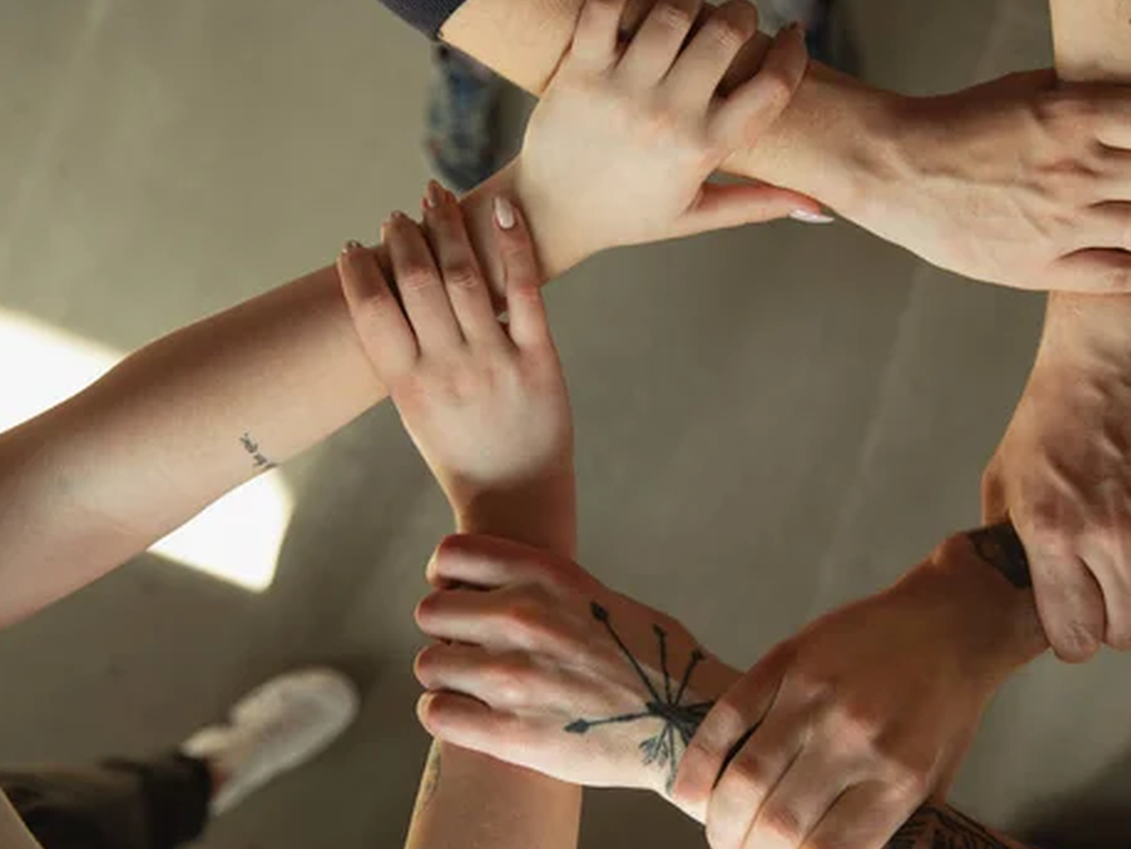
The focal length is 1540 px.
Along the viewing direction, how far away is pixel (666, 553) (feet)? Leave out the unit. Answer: 5.5
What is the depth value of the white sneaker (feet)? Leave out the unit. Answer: 5.2
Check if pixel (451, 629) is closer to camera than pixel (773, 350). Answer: yes
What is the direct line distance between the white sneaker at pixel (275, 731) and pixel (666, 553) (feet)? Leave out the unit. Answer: 1.5
